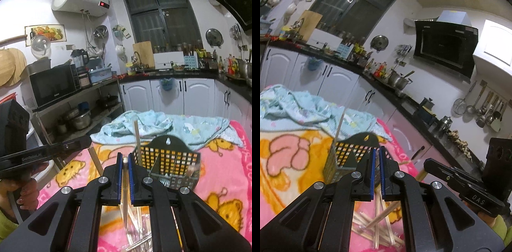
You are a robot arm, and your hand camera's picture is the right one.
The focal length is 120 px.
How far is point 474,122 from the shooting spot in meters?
0.91

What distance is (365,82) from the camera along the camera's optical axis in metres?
1.28

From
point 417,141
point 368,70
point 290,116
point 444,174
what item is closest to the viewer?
point 444,174

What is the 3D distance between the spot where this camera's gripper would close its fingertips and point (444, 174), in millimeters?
96

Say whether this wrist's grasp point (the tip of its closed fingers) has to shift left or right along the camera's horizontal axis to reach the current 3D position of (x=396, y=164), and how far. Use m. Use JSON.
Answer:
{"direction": "right", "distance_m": 0.021}

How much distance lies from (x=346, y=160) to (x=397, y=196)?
0.27m

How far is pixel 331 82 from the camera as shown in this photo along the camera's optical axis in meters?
1.26

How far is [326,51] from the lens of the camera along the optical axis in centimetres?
125.3

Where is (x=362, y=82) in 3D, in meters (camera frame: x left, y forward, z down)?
(0.277, 1.339, -0.522)

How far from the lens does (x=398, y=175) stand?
3.04 inches

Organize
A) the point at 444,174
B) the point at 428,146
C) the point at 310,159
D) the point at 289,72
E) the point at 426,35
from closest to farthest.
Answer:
the point at 444,174 < the point at 310,159 < the point at 428,146 < the point at 289,72 < the point at 426,35

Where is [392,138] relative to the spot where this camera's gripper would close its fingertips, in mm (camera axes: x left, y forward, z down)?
(-53, 602, 46)

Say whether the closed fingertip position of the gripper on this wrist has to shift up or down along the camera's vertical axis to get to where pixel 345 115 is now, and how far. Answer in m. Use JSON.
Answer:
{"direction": "up", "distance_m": 0.082}

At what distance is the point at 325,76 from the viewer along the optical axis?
117.8 centimetres

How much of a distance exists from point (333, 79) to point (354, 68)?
28.9 cm

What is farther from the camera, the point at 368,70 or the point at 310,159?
the point at 368,70

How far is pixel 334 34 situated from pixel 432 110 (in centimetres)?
177.2

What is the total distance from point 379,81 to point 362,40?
1019 millimetres

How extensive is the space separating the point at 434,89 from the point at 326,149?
1297 mm

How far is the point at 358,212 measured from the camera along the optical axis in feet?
0.82

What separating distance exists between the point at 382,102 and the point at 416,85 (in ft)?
2.27

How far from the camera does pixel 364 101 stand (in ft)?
4.06

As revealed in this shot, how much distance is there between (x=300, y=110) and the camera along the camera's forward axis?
389 mm

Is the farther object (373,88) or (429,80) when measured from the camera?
(429,80)

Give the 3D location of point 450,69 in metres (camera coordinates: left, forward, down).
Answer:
(-0.760, 1.131, -0.638)

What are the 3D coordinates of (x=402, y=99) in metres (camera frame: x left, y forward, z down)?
(-0.167, 1.140, -0.257)

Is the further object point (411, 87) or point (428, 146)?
point (411, 87)
